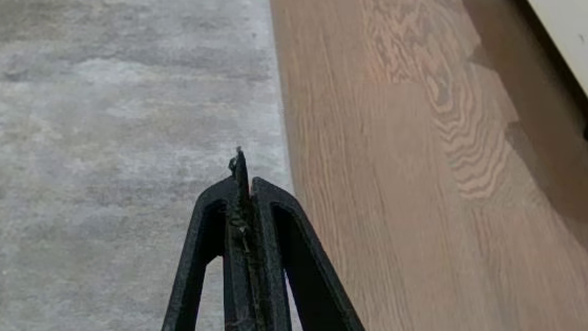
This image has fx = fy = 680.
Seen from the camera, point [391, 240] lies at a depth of one hundred three centimetres.
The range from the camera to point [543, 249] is one hundred five centimetres.
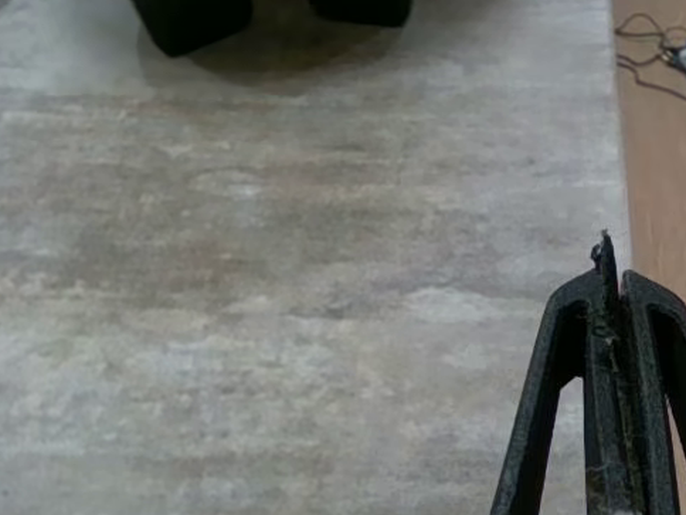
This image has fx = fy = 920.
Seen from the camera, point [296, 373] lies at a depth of one hundred forty-four centimetres.
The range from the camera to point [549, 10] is two hundred twelve centimetres.
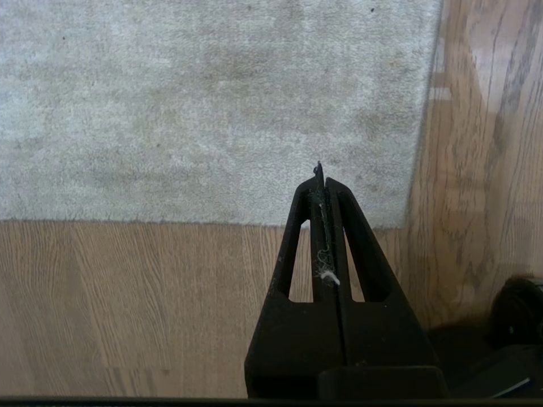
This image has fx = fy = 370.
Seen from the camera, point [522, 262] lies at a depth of fifty-one centimetres.
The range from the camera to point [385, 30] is forty-one centimetres.
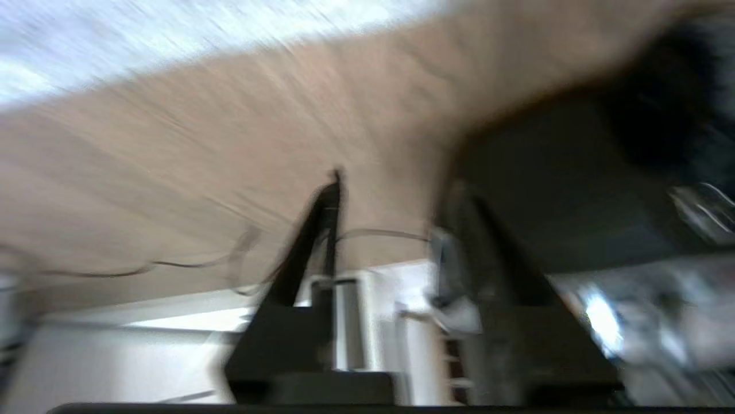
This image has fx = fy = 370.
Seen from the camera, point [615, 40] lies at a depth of thirty-nine centimetres.
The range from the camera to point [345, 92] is forty-four centimetres.
